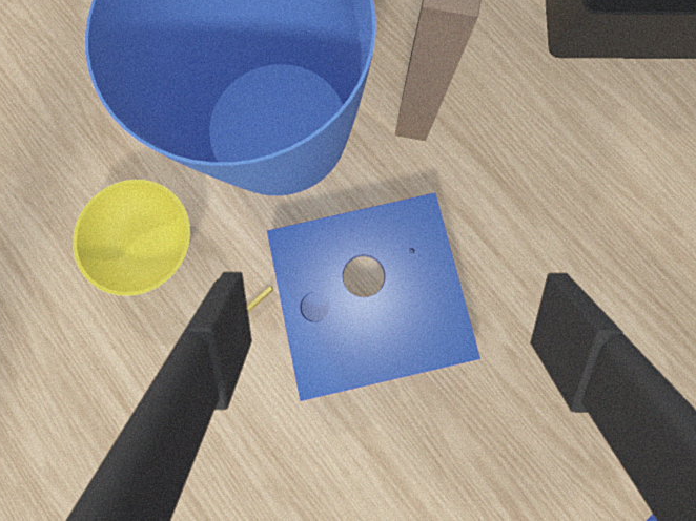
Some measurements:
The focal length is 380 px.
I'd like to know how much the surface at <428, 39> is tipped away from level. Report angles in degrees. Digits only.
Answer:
90
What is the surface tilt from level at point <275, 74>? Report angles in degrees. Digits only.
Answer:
0
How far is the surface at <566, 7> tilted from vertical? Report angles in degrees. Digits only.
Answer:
0
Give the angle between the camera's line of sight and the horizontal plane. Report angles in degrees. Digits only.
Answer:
84
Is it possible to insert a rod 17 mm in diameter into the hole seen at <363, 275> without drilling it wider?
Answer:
yes
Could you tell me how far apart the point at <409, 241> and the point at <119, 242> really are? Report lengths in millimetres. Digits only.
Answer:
247
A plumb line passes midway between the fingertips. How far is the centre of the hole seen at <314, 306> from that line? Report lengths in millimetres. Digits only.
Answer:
44
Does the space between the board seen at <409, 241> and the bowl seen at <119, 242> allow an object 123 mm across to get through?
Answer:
no
